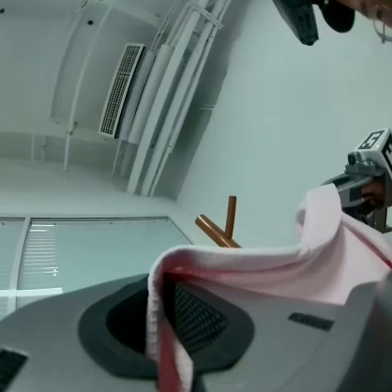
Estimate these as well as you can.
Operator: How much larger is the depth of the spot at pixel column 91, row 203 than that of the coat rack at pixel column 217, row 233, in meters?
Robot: 0.566 meters
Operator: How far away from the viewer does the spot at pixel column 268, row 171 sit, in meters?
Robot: 1.028 meters
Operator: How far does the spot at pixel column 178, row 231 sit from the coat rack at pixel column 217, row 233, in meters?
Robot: 0.907 meters
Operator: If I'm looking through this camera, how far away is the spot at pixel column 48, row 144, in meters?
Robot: 0.957 meters
